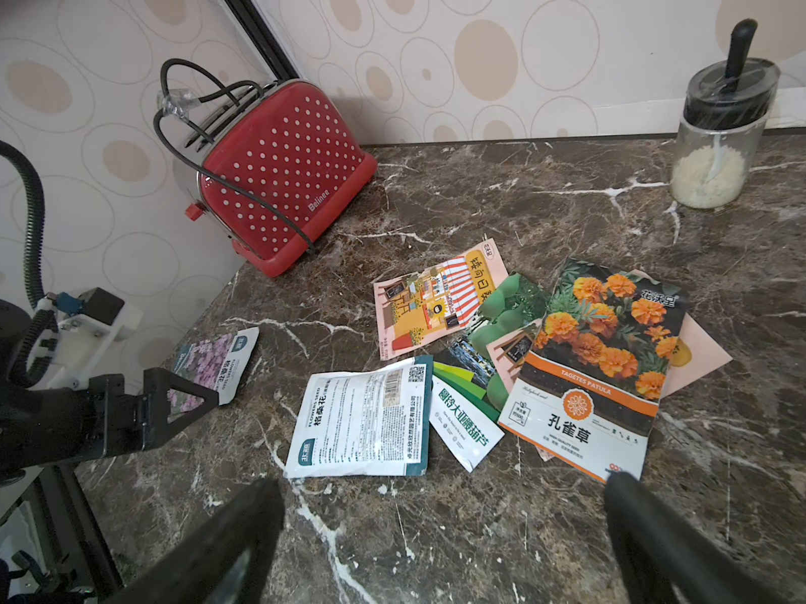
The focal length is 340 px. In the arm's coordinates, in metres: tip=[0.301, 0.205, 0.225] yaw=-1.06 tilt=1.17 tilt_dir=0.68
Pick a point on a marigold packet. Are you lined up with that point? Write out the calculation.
Marigold packet: at (604, 366)
Where the gripper would land if lowered straight down: (547, 554)
Gap right in the picture ≈ 0.072 m
Gap up in the picture ≈ 0.125 m
Picture right, in the arm's axes = (cos(yaw), sin(yaw)) = (cos(-1.06), sin(-1.06)) = (0.489, -0.872)
Picture up, in the arm's axes = (-sin(yaw), cos(yaw)) = (0.872, 0.489)
Move = gap right × picture right + gap up × picture up = 0.072 × (0.489, -0.872) + 0.125 × (0.872, 0.489) = (0.144, -0.002) m
Goal = tip + move = (0.301, 0.205) + (0.144, -0.002) = (0.445, 0.203) m
Distance to move = √(0.144² + (-0.002)²) = 0.144 m
Lined up (within 0.02 m)? 0.144 ≥ 0.02, so no
